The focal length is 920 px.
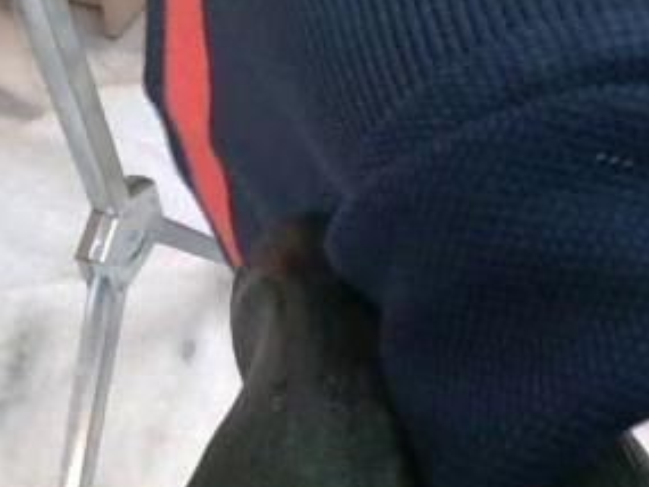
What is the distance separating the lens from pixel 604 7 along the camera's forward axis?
61 mm

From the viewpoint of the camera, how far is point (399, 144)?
6.6 centimetres

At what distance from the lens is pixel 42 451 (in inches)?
33.32

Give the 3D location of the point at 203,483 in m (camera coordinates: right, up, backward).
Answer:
(-0.008, -0.016, -0.061)

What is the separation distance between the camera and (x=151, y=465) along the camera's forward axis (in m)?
0.844

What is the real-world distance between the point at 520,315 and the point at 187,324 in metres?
0.908

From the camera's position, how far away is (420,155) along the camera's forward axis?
6.3 centimetres

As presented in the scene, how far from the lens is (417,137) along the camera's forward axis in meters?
0.065

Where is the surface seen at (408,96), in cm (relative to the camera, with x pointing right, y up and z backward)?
(0.6, 1.1, -6.7)

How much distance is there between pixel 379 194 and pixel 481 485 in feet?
0.069

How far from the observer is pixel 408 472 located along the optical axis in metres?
0.060

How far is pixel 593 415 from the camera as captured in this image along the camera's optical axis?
55mm

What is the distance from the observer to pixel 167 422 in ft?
2.867

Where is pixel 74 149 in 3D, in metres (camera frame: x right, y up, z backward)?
(-0.156, 0.059, -0.575)

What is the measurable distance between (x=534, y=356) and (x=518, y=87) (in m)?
0.018
